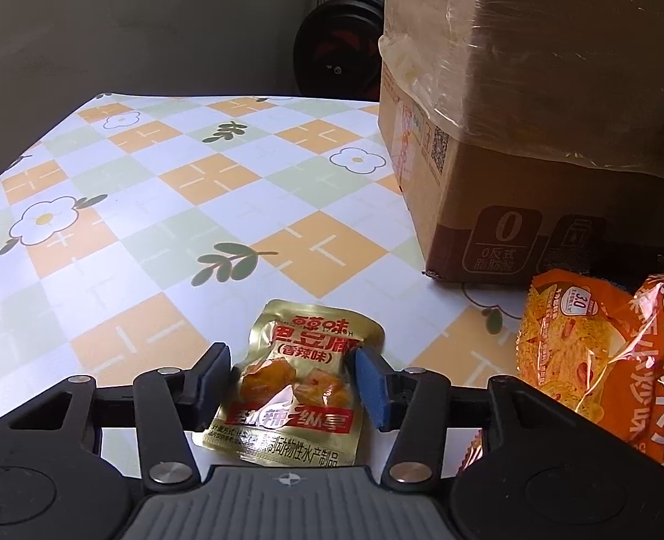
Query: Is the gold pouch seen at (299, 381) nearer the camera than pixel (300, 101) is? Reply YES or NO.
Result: YES.
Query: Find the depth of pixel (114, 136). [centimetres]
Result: 32.3 centimetres.
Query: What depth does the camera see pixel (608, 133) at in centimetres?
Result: 13.9 centimetres.
